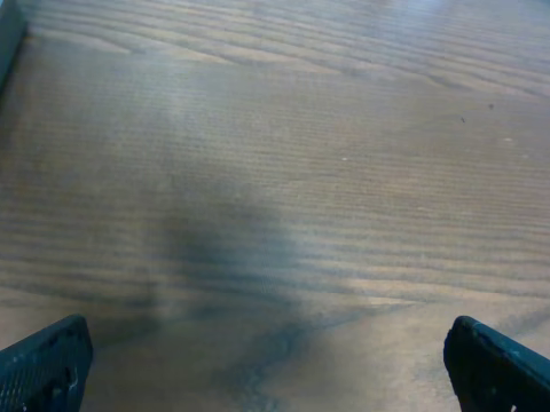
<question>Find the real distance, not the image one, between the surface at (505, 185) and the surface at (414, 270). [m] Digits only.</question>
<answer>0.109</answer>
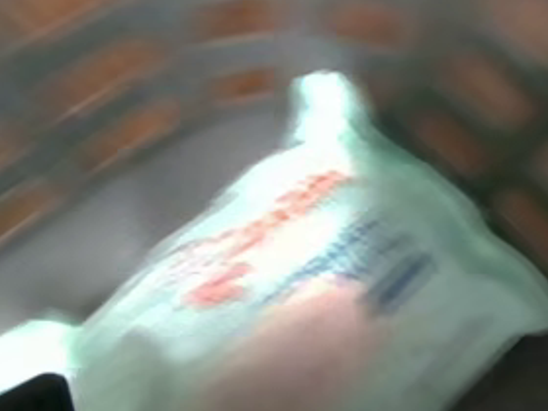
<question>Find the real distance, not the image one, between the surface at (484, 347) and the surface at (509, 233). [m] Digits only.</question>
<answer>0.035</answer>
